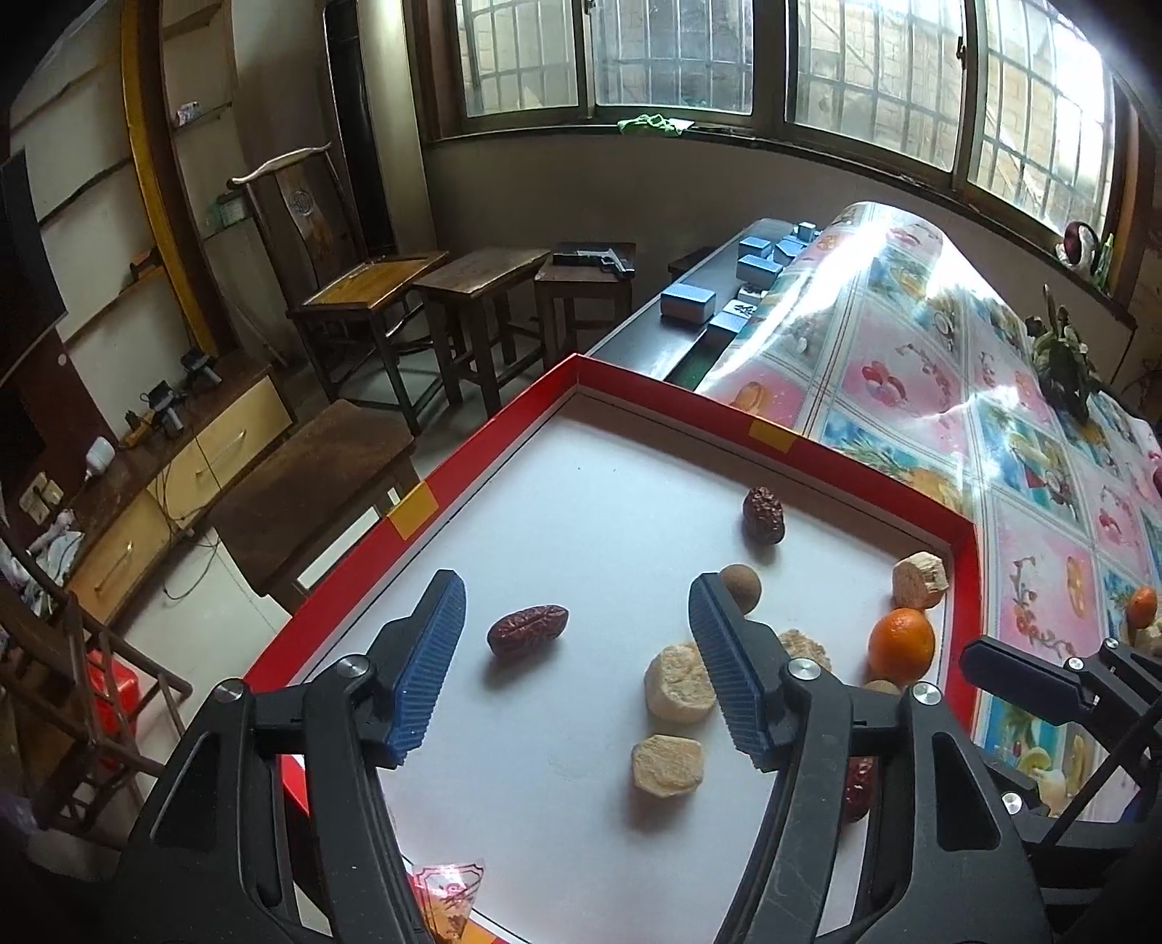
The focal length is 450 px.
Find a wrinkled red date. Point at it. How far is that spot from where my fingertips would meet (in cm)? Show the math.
Where the fingertips would meet: pixel (574, 591), depth ≈ 13.1 cm
Wrinkled red date: pixel (522, 630), depth ≈ 16.0 cm
Forward = object depth - fingertip depth = 16.0 - 13.1 = 2.9 cm
Right of the fingertips ≈ -2.0 cm
Down from the fingertips ≈ 2.4 cm
Total distance = sqrt(forward^2 + right^2 + down^2) = sqrt(2.9^2 + (-2.0)^2 + 2.4^2) = 4.3 cm
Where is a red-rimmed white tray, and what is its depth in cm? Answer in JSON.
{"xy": [603, 489], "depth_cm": 22.6}
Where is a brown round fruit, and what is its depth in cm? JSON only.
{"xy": [748, 595], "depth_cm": 16.2}
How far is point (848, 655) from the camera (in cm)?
15.7
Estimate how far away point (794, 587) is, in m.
0.18
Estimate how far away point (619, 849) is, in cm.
11.4
